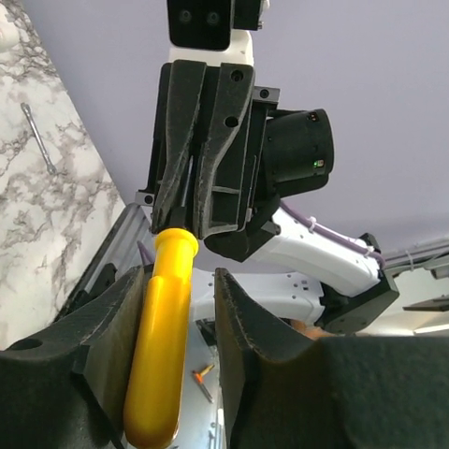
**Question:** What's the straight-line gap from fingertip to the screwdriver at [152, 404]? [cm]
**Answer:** 5.7 cm

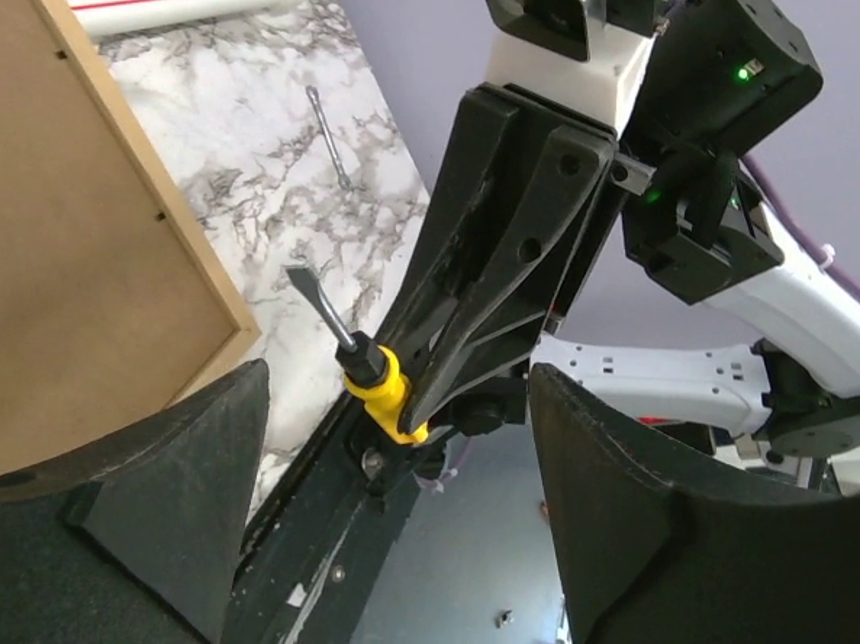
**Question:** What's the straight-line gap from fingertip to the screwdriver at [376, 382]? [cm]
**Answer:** 3.8 cm

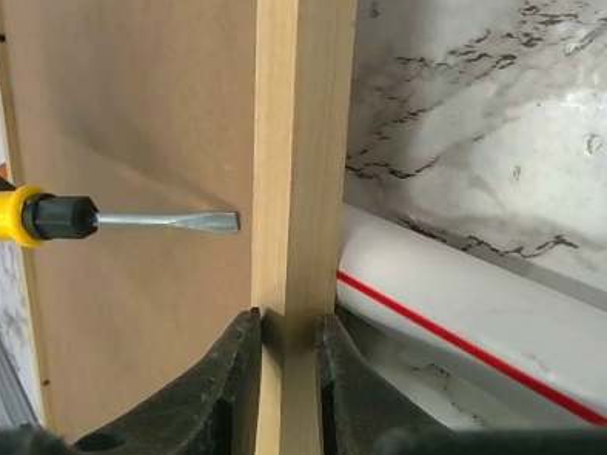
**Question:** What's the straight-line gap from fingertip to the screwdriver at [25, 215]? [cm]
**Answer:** 9.3 cm

